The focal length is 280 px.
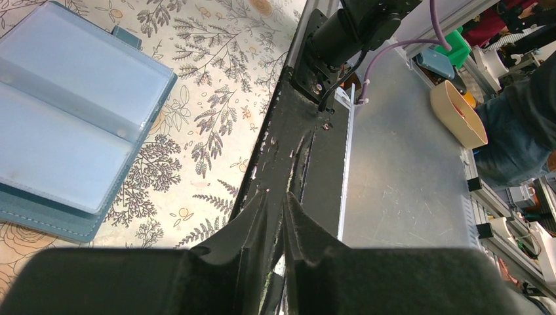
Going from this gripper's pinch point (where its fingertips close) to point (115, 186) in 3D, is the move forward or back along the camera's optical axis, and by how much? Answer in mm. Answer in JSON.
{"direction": "forward", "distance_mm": 40}

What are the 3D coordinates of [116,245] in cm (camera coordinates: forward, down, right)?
(18.6, 5.6, -10.8)

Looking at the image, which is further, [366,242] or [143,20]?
[366,242]

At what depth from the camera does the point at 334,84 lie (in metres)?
0.400

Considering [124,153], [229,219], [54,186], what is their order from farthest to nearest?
[229,219] → [124,153] → [54,186]

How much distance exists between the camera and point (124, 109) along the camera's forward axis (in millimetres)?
208

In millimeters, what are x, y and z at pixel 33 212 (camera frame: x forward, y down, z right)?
(159, 30, -140)

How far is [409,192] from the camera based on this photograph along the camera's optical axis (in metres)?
0.450

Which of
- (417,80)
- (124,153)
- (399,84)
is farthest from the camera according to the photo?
(417,80)

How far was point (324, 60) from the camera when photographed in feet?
1.322

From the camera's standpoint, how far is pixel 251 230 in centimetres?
9.2

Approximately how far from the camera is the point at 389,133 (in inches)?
19.01

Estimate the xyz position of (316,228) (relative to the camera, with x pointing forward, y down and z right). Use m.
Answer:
(0.094, 0.023, 0.012)

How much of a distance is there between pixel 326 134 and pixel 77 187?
0.274 m

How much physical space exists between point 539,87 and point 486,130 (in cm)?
23.5

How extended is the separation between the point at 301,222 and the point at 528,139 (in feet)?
4.542

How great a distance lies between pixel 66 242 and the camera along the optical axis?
170mm

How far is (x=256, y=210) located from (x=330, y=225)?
8.42 inches

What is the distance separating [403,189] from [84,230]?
1.359 ft

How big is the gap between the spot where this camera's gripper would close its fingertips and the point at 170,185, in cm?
11.2

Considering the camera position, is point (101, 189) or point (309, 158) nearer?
point (101, 189)

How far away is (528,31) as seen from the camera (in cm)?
102.5

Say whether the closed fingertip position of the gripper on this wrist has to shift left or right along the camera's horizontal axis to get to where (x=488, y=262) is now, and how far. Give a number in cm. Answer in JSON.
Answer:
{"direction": "right", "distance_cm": 2.7}

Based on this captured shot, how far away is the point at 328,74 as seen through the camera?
40.0cm

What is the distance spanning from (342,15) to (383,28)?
0.207ft

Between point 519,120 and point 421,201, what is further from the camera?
point 519,120

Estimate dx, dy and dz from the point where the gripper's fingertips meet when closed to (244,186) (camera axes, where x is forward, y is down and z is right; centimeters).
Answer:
(11.9, 0.6, -3.1)
